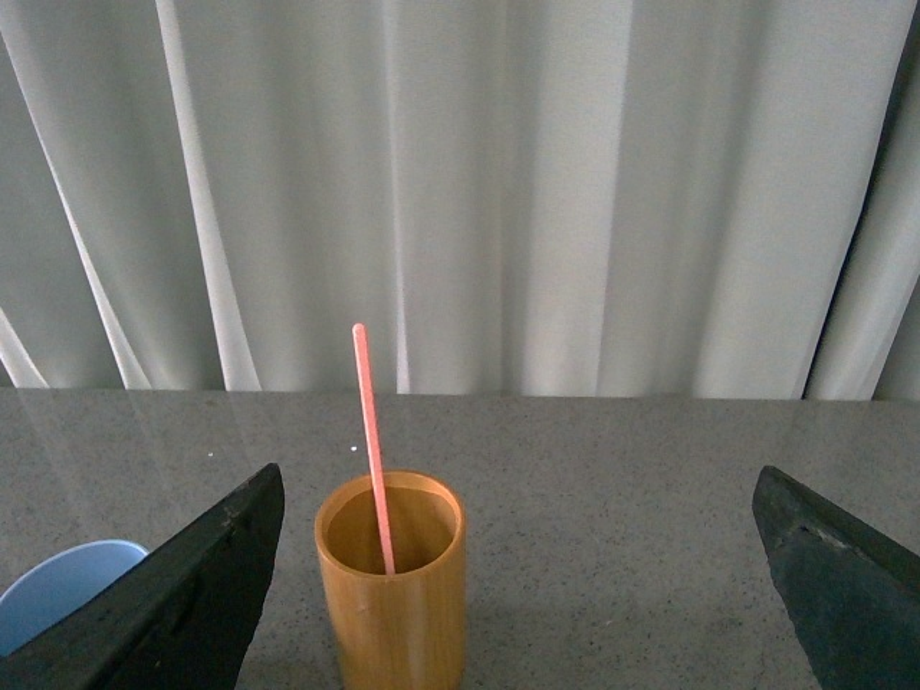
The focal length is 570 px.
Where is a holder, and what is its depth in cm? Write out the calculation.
Pixel: (390, 590)
Opposite edges: (322, 580), (463, 580)
Span in the image = 463 - 322 = 141 px
Actual span ≈ 7.4 cm
Distance = focal length · actual span / span in the image = 570 · 7.4 / 141 = 29.9 cm
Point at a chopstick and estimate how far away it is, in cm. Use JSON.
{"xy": [373, 439], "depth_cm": 32.9}
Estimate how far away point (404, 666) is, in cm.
31.1
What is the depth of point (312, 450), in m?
0.566
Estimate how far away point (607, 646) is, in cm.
38.1
